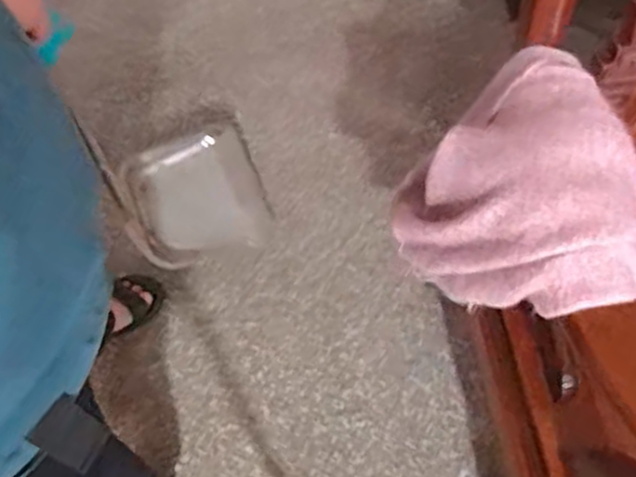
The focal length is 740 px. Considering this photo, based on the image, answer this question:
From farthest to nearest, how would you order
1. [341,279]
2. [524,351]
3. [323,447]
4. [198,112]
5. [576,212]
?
[198,112], [341,279], [323,447], [524,351], [576,212]

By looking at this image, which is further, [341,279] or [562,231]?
[341,279]

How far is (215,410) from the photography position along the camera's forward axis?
1.381 meters

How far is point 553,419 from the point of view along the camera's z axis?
3.239 ft

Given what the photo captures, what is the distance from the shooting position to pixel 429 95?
5.545 feet

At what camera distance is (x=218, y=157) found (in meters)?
1.480

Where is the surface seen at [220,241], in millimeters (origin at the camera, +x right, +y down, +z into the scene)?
(-188, 5, 1417)

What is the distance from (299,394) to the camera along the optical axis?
1.394 meters

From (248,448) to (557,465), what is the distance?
578 millimetres

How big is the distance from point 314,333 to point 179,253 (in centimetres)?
30.3

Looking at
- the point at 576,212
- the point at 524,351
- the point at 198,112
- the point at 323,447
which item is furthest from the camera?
the point at 198,112

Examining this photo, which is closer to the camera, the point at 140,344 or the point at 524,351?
the point at 524,351

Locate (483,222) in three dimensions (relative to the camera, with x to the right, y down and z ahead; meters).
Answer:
(0.180, -0.018, 0.824)

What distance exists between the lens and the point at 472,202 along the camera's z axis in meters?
0.841

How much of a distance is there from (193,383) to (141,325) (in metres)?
0.151

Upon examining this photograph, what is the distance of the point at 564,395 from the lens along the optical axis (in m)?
0.977

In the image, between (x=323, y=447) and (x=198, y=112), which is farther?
(x=198, y=112)

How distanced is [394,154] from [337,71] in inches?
10.32

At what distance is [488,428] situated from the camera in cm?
138.3

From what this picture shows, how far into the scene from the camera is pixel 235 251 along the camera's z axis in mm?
1492

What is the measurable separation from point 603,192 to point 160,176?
34.86 inches

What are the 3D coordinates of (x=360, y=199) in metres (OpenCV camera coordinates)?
(0.087, -0.082, 1.546)

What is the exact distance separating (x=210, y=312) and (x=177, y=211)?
211 mm
